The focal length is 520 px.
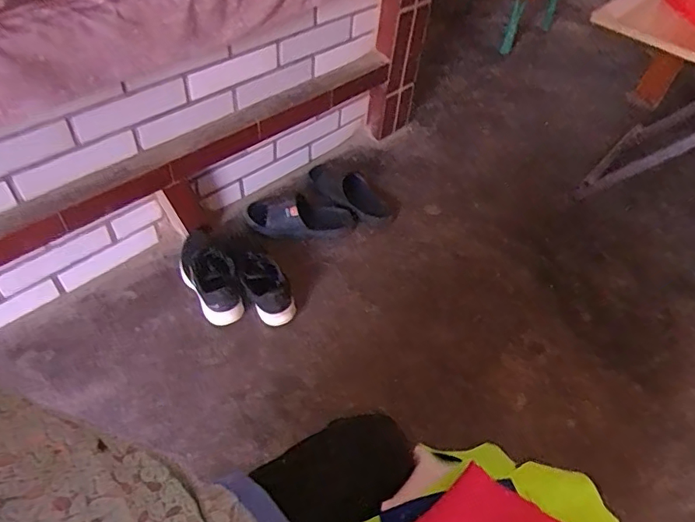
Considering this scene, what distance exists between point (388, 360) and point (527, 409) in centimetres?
31.0

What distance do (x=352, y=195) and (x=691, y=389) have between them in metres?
0.905

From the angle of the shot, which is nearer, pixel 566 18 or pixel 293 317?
pixel 293 317

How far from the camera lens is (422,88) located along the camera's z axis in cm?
183.0

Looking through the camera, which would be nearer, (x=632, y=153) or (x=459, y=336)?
(x=459, y=336)

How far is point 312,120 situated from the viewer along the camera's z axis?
1.368 metres

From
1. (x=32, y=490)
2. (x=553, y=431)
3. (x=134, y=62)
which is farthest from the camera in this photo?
(x=553, y=431)

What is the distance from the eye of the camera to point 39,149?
0.942 meters

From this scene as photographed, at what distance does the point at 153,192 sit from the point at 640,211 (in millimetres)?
1288

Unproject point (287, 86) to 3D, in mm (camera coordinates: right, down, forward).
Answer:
(-150, -434, 1303)

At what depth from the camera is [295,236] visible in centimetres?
130.9

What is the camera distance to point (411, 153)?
1.581 meters

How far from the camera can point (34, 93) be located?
80.4cm

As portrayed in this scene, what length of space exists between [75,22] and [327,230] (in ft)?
2.305

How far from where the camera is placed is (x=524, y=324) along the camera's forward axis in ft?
4.080

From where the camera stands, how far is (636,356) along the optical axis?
1.198m

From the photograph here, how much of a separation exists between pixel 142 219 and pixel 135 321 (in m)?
0.230

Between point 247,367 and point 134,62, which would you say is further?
point 247,367

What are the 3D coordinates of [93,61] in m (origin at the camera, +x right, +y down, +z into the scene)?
(-0.438, -0.344, 0.898)

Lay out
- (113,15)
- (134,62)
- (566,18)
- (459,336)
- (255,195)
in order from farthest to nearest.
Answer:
(566,18), (255,195), (459,336), (134,62), (113,15)

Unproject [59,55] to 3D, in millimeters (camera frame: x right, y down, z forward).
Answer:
(-456, -325, 827)

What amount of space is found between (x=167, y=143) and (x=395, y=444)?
0.813 metres

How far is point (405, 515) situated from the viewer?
1.751 ft
